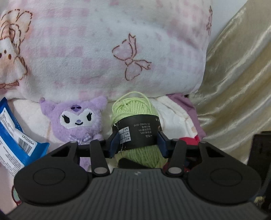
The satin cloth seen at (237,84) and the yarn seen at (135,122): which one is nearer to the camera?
The yarn
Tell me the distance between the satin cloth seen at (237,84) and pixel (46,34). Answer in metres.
Approx. 0.715 m
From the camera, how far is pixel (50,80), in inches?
Approx. 6.1 in
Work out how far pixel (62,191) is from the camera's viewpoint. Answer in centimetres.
Approx. 4.4 cm
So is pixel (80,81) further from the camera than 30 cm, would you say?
No
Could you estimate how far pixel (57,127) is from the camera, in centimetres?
Approx. 14.1 cm
